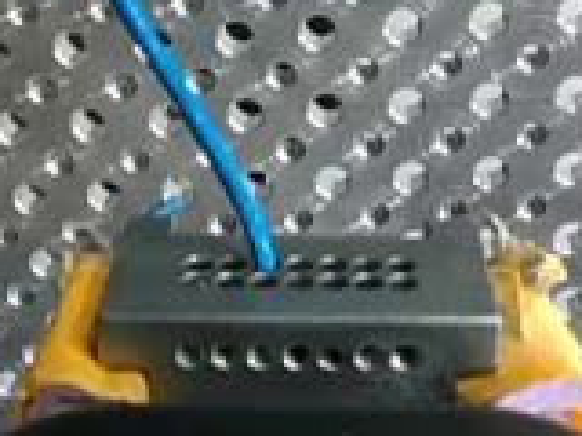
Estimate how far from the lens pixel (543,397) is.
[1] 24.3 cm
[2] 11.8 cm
2
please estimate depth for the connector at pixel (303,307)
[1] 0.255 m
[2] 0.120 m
2
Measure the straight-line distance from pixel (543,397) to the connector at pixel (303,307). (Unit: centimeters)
2.8 cm
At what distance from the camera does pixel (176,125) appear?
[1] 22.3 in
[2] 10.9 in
2
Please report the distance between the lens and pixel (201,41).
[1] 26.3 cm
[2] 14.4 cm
1
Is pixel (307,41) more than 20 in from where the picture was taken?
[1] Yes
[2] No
2
